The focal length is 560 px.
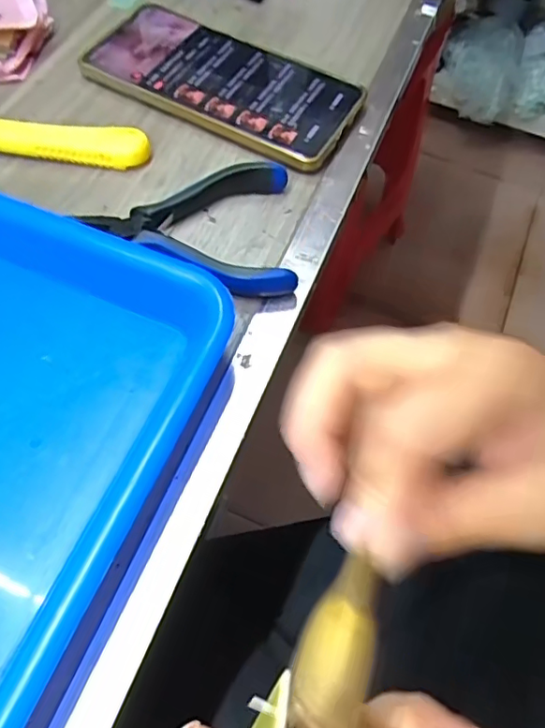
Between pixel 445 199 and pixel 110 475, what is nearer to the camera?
pixel 110 475

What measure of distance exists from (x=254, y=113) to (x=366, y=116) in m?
0.07

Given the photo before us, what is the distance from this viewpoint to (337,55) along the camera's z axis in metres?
0.39

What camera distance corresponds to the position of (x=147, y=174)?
31.5cm

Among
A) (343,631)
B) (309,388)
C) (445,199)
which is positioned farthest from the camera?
(445,199)

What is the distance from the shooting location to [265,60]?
0.35 meters

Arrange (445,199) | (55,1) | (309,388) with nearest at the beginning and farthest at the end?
(309,388) → (55,1) → (445,199)

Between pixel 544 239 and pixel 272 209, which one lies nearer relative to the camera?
pixel 272 209

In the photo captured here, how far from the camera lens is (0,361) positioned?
0.818 feet

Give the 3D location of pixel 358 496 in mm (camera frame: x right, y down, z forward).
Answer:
(25, 38, 161)

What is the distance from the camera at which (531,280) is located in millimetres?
1287

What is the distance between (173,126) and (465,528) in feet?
0.92

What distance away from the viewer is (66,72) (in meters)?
0.35

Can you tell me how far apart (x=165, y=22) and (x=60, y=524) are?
322 millimetres

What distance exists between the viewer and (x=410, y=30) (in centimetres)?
39.4

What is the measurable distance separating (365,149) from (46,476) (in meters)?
0.25

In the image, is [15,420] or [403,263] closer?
[15,420]

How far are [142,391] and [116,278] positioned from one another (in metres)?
0.05

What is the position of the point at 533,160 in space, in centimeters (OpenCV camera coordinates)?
(61.5, -47.9, 133.6)

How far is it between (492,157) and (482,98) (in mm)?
132

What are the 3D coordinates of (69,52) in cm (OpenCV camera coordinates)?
(-12.8, -19.6, 35.3)

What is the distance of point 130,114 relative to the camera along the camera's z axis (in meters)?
0.34

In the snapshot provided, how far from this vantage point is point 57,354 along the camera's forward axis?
0.25m
